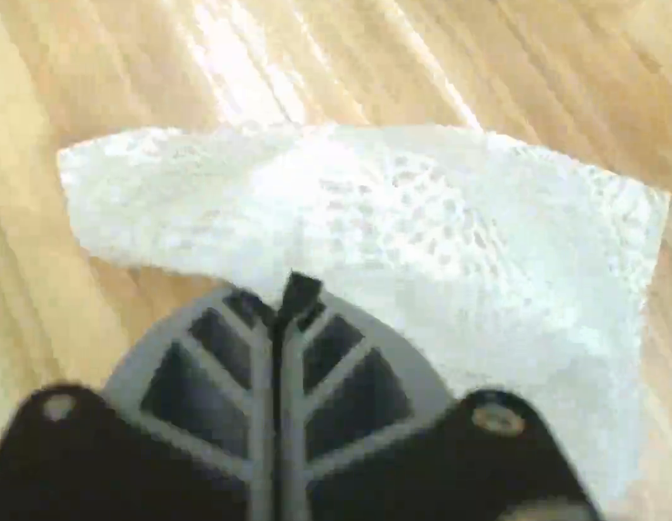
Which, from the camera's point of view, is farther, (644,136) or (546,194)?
(644,136)

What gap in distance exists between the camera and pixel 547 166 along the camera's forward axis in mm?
169

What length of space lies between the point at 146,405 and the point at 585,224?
126mm

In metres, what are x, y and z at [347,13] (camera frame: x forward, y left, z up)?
(0.189, -0.005, 0.078)

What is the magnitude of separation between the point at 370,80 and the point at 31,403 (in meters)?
0.14

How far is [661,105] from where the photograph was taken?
19.3 centimetres

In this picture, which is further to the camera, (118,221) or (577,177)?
(577,177)

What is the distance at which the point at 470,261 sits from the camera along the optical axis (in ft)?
0.46

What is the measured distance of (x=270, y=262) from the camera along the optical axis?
0.12 meters

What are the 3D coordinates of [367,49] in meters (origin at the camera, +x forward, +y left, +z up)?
(0.188, -0.011, 0.065)

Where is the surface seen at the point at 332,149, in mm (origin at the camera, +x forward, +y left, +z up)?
(140, 0, 24)

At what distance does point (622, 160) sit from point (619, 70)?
3.0 centimetres

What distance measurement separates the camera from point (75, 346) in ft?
0.58

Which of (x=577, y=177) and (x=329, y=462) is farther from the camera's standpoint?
(x=577, y=177)

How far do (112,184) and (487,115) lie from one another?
0.12m

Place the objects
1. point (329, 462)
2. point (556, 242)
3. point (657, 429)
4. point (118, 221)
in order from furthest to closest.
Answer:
1. point (657, 429)
2. point (556, 242)
3. point (118, 221)
4. point (329, 462)

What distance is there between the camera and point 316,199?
0.13 meters

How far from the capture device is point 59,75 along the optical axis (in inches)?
7.15

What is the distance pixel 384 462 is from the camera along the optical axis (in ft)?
0.25

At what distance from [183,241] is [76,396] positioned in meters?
0.05

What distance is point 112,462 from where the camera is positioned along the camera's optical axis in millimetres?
74

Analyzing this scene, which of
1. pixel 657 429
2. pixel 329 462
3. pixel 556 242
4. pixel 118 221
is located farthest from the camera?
pixel 657 429

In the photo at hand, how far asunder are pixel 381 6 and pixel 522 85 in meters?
0.05
